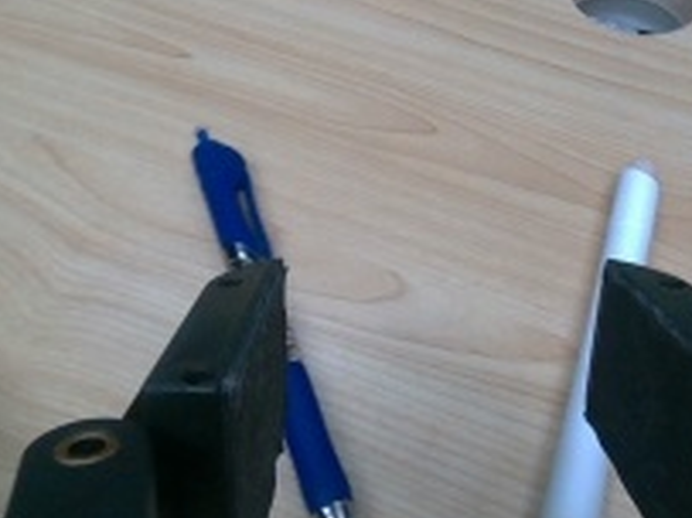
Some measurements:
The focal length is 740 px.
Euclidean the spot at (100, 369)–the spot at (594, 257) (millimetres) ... 145
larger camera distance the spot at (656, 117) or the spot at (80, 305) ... spot at (656, 117)
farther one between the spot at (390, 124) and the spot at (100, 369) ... spot at (390, 124)
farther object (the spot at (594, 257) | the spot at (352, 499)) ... spot at (594, 257)
